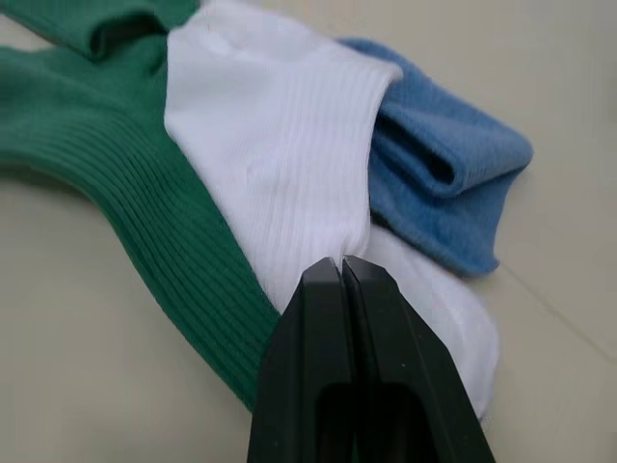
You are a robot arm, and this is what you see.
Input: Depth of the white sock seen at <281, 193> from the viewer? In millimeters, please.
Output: 119 mm.
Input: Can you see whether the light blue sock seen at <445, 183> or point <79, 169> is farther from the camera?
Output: The light blue sock seen at <445, 183>.
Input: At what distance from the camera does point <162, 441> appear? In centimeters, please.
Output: 10.3 cm.
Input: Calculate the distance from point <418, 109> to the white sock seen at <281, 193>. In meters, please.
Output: 0.089 m.
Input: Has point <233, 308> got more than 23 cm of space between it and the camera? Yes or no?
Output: No.
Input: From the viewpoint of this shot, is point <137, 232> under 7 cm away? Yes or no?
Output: No.
